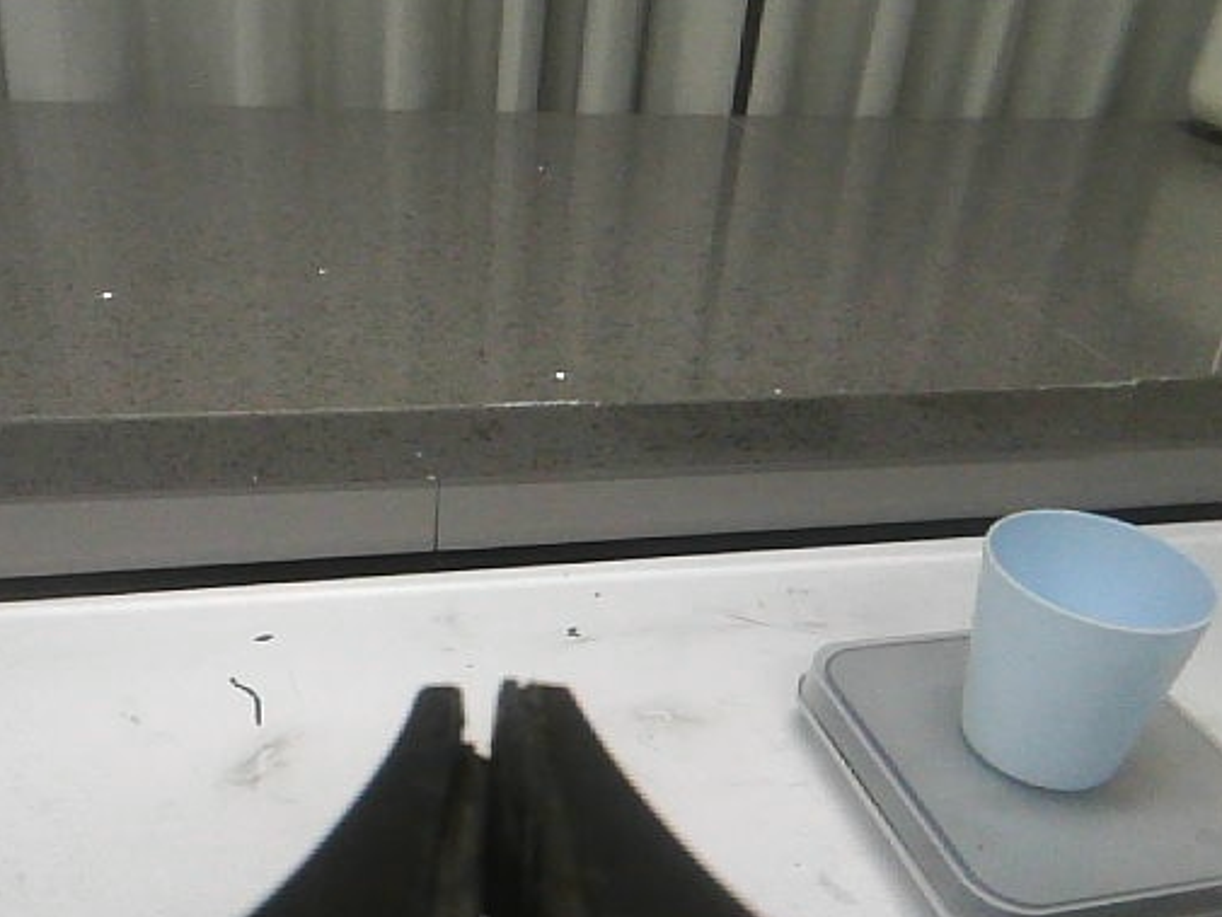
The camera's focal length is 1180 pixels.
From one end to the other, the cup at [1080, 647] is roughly 10.1 cm.
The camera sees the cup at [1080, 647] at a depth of 39.3 cm.
